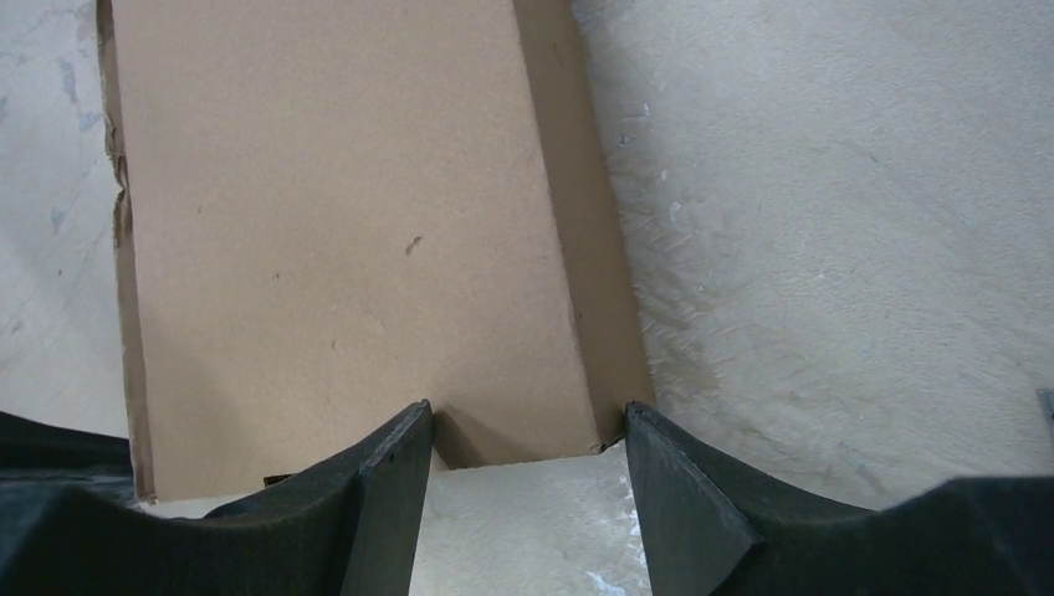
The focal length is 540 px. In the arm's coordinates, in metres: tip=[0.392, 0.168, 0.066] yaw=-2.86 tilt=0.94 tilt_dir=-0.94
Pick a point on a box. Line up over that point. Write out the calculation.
Box: at (371, 266)
Going straight down, the gripper lands at: (530, 401)
Offset right in the image ≈ -0.048 m
Offset up in the image ≈ 0.038 m
Image right, in the arm's axes = (cos(yaw), sin(yaw)) = (cos(-2.86), sin(-2.86)) = (-0.961, -0.278)
Image up, in the arm's axes = (-sin(yaw), cos(yaw)) = (0.278, -0.961)
Move = offset right × image right + offset up × image up = -0.048 × (-0.961, -0.278) + 0.038 × (0.278, -0.961) = (0.057, -0.023) m
Goal = tip + move = (0.392, 0.168) + (0.057, -0.023) = (0.449, 0.145) m
Length of the move = √(0.057² + (-0.023)²) = 0.061 m
Lined up already (within 0.02 m)? 0.061 ≥ 0.02, so no
